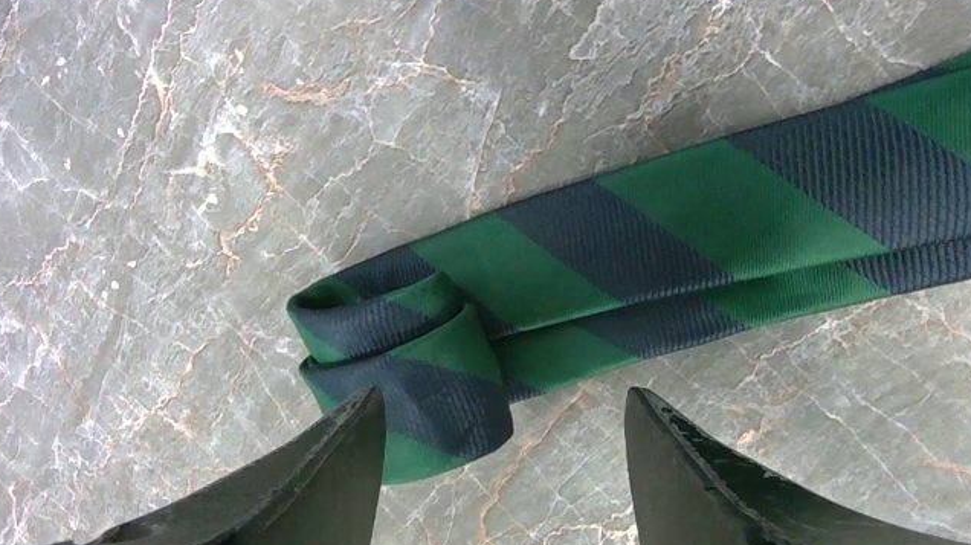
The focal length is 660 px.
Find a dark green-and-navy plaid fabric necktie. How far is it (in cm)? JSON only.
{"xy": [967, 174], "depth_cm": 12.7}
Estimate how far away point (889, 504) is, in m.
0.16
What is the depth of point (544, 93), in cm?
16.6
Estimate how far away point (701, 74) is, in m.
0.15
